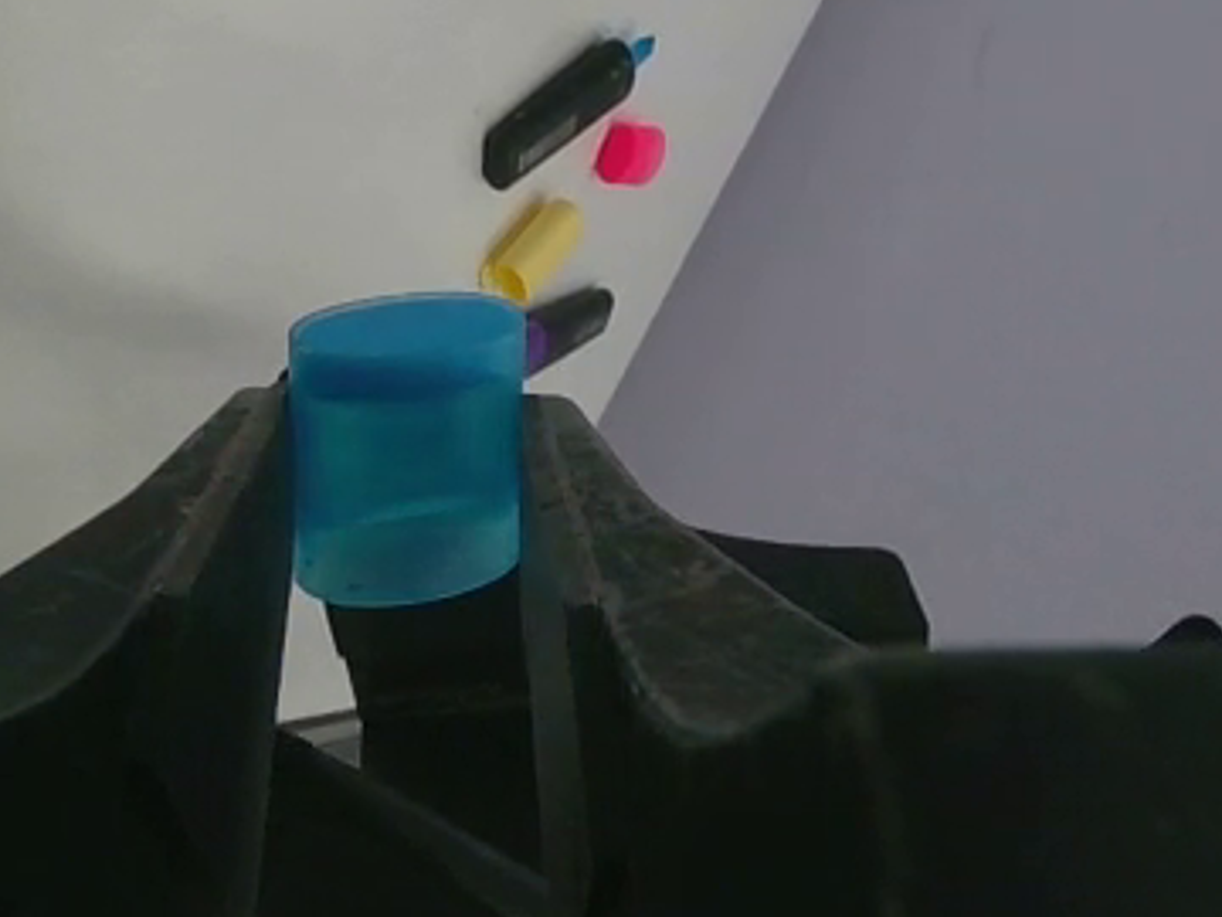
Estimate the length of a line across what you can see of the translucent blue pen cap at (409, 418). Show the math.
True size ≈ 3.3 cm
Edge pixels: (409, 297), (409, 606)
Size in pixels = 606 − 297 = 309 px
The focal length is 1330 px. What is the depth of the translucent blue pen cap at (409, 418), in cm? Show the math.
Depth = focal length × true size ÷ size in pixels = 1330 × 3.3 ÷ 309 = 14.2 cm
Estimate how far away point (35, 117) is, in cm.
27.8
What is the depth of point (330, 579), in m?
0.143
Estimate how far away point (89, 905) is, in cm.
6.5
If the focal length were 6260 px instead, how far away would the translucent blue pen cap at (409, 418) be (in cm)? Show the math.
Depth = focal length × true size ÷ size in pixels = 6260 × 3.3 ÷ 309 = 66.9 cm
